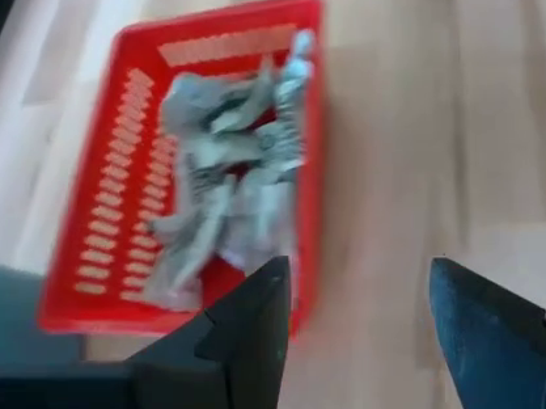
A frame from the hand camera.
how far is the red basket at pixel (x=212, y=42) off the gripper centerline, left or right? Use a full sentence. The lateral shift required before the jaws line up with the red basket at pixel (x=212, y=42) is 68 mm to the left.
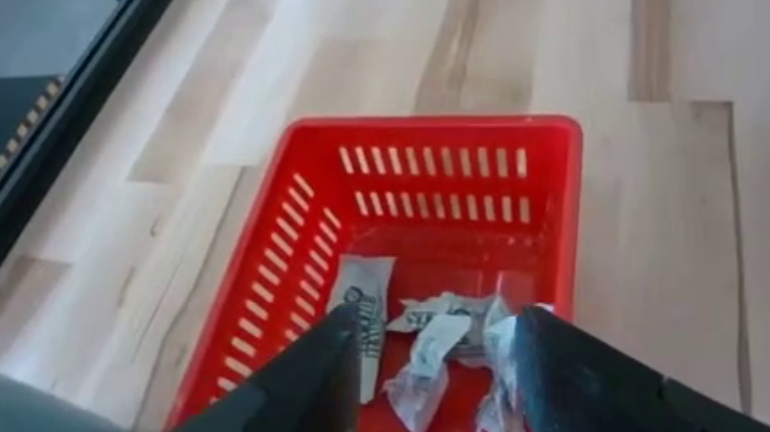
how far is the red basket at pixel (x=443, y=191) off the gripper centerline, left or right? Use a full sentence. The lateral shift required before the jaws line up with the red basket at pixel (x=443, y=191) is 12 mm to the right.
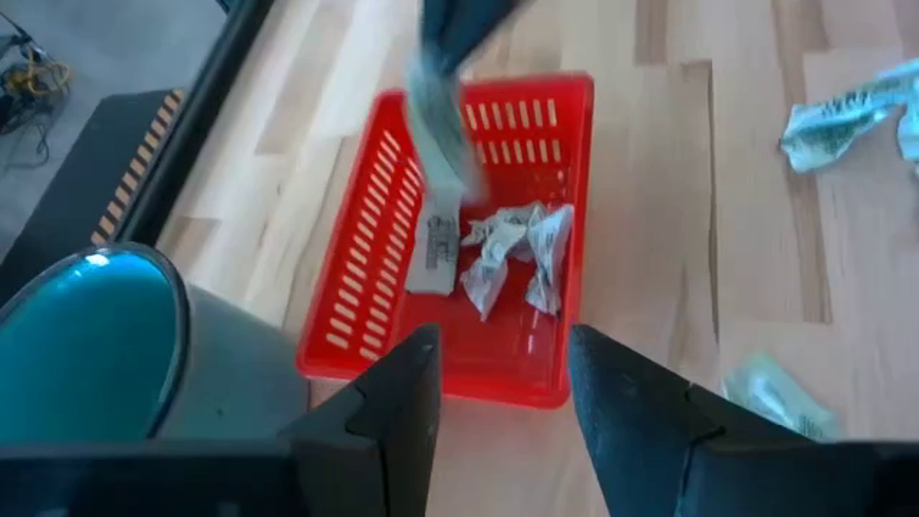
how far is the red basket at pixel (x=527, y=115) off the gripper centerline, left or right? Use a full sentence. The lateral shift required before the jaws line up with the red basket at pixel (x=527, y=115) is 22 mm to the right.
